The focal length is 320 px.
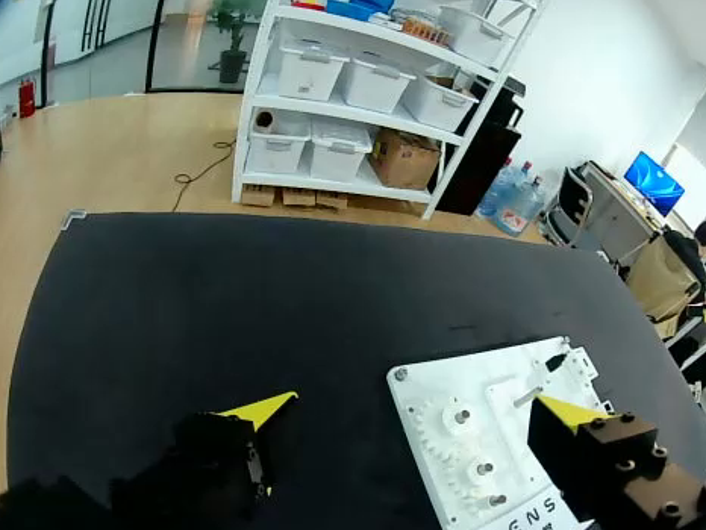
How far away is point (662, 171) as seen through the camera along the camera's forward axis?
1842 millimetres

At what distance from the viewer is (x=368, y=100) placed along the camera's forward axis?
1.334m

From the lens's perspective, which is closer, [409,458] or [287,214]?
[409,458]

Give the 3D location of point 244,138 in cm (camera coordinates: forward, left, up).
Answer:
(133.1, 51.6, 57.4)

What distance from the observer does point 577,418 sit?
0.227 feet

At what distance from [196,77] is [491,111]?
2565mm

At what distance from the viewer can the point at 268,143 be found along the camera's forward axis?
4.504ft

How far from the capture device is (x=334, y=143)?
4.734 feet

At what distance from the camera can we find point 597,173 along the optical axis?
7.043ft

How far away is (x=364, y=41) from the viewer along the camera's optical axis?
1461 millimetres

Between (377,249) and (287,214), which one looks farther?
(287,214)

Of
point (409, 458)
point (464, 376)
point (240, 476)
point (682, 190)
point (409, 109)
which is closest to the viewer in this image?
point (240, 476)

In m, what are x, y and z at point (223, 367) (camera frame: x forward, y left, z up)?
(0.253, 0.116, -0.086)

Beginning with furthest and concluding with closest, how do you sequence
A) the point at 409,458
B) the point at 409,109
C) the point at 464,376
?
the point at 409,109, the point at 464,376, the point at 409,458

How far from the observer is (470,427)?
232 mm

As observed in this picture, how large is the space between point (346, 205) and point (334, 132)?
39.1 centimetres

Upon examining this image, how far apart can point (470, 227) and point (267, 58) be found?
1.616 m

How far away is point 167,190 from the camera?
137.2cm

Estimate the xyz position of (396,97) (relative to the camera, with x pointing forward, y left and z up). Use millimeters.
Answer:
(1347, -171, 789)

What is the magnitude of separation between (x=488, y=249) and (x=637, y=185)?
120.25 inches

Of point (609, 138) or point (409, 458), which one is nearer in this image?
point (409, 458)

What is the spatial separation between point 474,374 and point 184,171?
1701mm

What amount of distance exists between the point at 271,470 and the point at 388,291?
304mm
